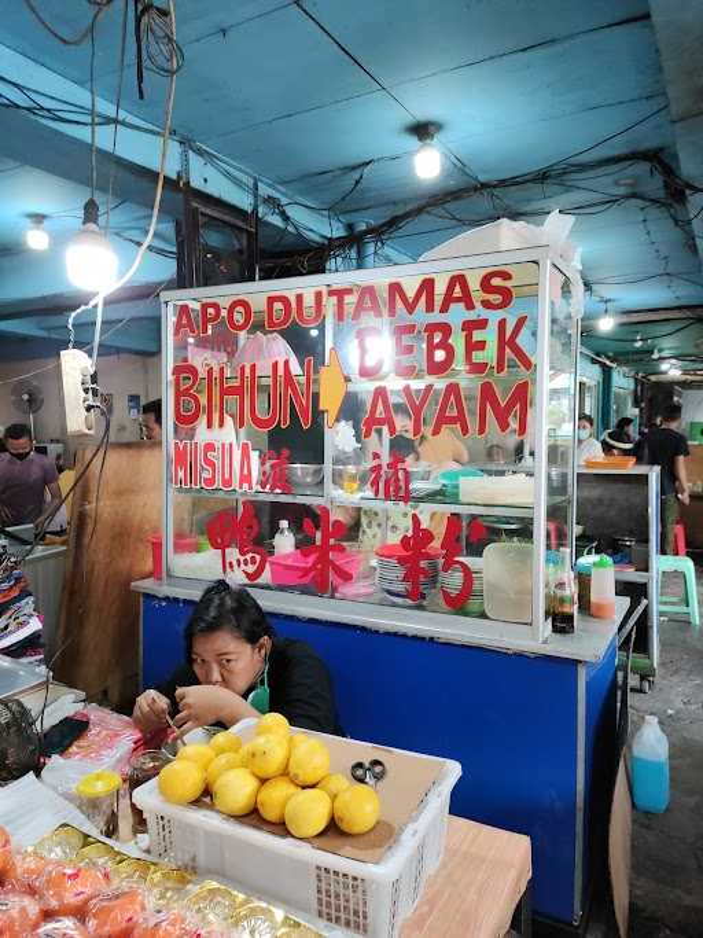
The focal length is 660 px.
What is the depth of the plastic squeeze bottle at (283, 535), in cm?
316.6
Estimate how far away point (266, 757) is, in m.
1.158
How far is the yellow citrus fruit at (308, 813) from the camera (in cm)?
105.7
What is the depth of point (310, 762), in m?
1.143
